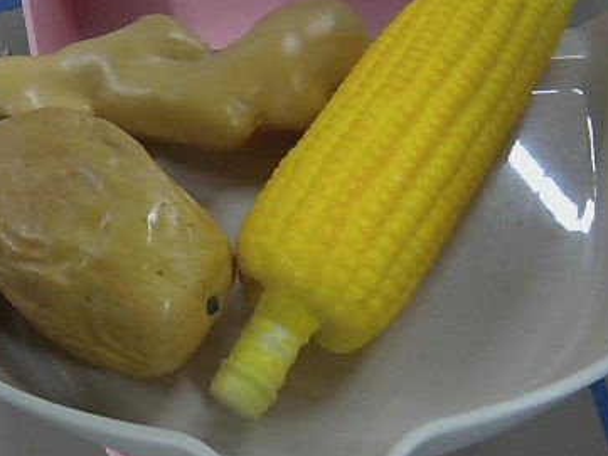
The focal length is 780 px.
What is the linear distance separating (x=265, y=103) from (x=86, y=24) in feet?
1.021

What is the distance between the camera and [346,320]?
0.189m

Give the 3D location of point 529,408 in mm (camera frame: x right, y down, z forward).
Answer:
(42, 34, 148)

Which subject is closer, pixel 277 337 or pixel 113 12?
pixel 277 337

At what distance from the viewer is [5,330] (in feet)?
0.630

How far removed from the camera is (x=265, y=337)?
0.609 feet

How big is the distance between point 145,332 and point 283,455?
49 mm

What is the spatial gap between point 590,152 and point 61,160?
147 mm

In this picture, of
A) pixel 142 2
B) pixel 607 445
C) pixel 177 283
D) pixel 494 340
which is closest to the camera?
pixel 177 283

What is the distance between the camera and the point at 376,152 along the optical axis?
19.7 cm

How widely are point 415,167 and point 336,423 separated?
0.068 metres

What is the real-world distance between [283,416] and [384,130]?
0.077 m

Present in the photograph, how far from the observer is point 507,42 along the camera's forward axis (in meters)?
0.217

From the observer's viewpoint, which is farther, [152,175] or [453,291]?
[453,291]

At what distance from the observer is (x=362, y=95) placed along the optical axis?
0.207m

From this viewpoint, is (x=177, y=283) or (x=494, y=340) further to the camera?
(x=494, y=340)

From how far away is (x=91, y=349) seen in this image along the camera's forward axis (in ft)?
0.599

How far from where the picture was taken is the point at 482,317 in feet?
0.699

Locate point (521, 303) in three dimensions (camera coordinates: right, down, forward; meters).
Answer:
(0.058, 0.021, 0.214)

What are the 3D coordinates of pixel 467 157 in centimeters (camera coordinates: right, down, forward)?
(4.2, -1.8, 20.9)

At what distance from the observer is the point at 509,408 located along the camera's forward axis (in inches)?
5.72

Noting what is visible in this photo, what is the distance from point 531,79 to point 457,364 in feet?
0.269

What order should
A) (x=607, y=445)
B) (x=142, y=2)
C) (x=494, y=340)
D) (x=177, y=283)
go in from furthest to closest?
(x=142, y=2) → (x=607, y=445) → (x=494, y=340) → (x=177, y=283)
